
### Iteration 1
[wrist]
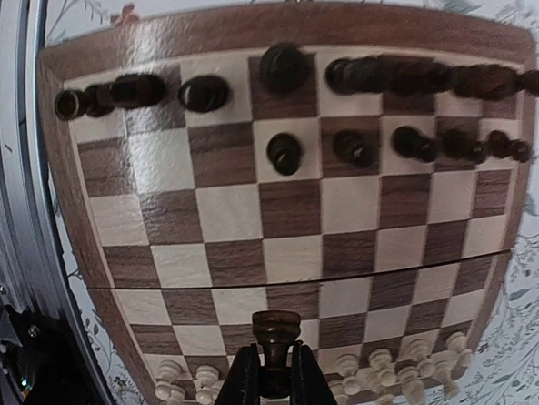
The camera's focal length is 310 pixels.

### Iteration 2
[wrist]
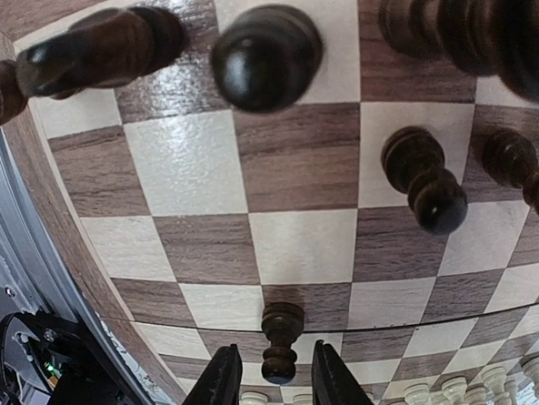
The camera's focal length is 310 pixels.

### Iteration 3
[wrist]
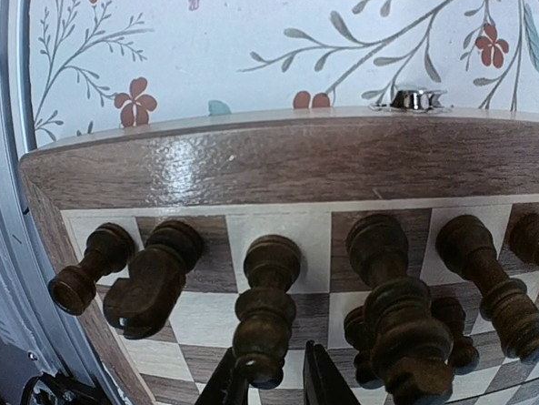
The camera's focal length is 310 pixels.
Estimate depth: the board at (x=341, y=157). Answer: 79 mm.
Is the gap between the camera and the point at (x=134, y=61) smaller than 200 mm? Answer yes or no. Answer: Yes.
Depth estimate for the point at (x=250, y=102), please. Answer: 99 mm.
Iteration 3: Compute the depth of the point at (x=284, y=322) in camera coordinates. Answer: 65 mm.
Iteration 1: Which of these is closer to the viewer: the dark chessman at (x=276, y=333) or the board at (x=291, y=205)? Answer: The dark chessman.
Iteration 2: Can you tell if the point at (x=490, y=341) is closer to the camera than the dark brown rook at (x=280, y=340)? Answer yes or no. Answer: No.
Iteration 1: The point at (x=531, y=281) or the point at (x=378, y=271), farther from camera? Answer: The point at (x=531, y=281).
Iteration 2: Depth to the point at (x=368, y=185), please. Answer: 79 mm.
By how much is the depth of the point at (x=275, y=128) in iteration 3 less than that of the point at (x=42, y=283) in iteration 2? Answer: 88 mm.
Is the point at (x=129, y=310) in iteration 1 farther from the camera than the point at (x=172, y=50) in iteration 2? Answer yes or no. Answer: Yes.
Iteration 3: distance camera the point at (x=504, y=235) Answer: 83 mm.
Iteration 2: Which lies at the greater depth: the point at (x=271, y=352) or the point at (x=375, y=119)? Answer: The point at (x=271, y=352).
